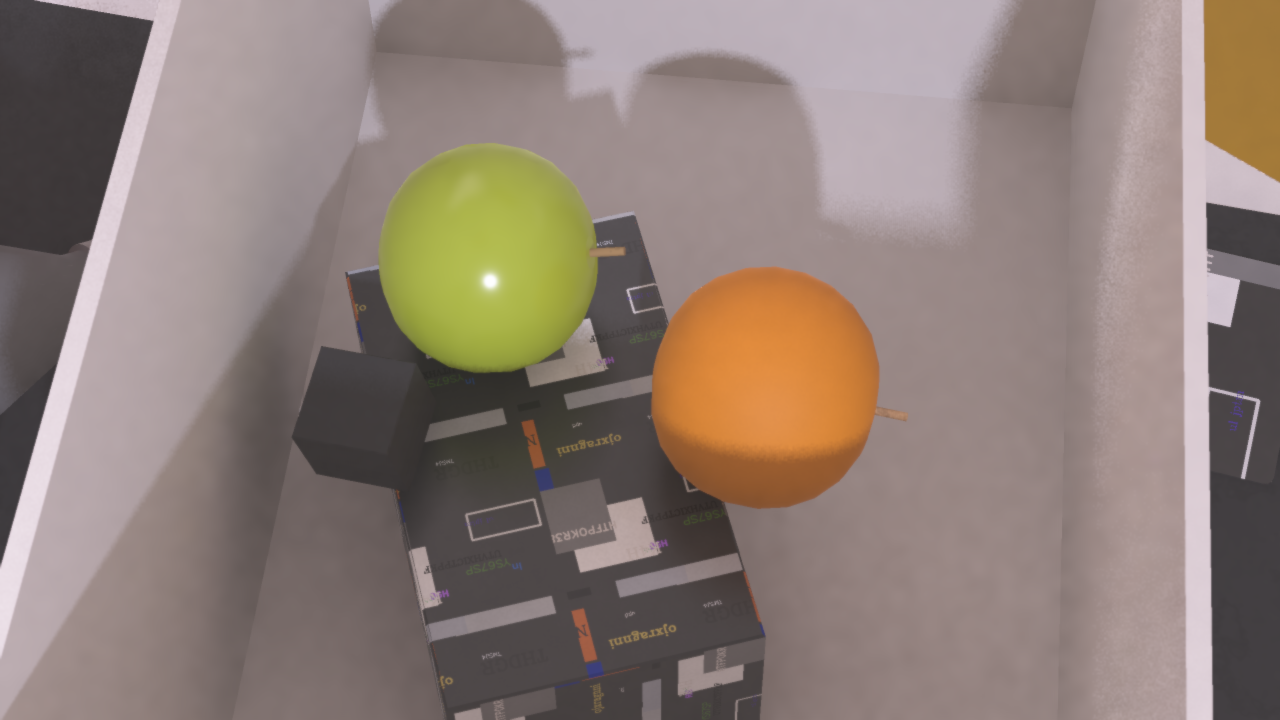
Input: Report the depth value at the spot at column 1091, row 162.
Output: 78.9 centimetres
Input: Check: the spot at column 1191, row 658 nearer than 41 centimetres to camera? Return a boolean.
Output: False
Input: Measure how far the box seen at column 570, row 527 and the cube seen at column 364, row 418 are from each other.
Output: 6.7 centimetres
